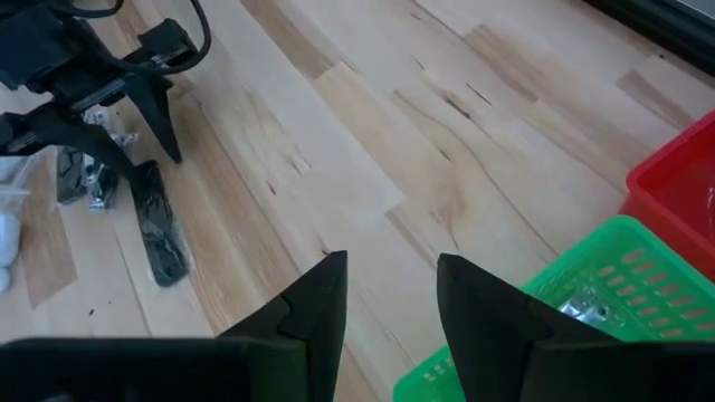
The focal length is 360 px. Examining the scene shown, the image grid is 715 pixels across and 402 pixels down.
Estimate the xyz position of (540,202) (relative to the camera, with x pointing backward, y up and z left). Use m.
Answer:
(-0.253, 0.000, -0.128)

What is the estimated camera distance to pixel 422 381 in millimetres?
180

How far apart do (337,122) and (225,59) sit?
0.155 m

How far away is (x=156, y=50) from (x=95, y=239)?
0.175 meters

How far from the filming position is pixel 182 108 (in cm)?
36.1

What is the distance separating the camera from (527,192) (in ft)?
0.845

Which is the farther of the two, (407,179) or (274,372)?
(407,179)

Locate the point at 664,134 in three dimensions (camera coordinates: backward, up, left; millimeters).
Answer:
(-253, 47, -215)

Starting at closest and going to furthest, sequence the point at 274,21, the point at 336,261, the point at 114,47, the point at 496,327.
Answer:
1. the point at 496,327
2. the point at 336,261
3. the point at 274,21
4. the point at 114,47

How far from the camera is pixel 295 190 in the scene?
29.8cm

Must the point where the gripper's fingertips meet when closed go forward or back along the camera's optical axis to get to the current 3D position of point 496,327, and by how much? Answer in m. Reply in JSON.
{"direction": "back", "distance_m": 0.040}

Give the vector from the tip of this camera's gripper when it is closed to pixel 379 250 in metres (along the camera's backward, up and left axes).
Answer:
(-0.155, -0.017, -0.005)

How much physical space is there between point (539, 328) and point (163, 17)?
50.7cm

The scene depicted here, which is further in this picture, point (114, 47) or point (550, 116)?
point (114, 47)

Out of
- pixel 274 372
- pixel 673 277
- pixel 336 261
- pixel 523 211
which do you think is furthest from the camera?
pixel 523 211

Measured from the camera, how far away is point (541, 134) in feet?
0.892

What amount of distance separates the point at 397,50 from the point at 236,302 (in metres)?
0.256

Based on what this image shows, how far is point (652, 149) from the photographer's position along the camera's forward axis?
0.822 feet

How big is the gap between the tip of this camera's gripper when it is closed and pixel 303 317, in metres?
0.048

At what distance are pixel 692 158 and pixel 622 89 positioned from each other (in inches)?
2.92

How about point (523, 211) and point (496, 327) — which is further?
point (523, 211)

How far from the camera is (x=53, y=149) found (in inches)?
14.79

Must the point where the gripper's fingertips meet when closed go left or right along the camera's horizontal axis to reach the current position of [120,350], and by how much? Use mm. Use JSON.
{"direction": "left", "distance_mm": 34}

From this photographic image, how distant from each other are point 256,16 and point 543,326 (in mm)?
420

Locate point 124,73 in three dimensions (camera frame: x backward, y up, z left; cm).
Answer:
(-29.2, 10.5, 18.9)

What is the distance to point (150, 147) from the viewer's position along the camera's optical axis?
350 mm

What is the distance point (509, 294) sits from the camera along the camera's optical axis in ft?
0.250
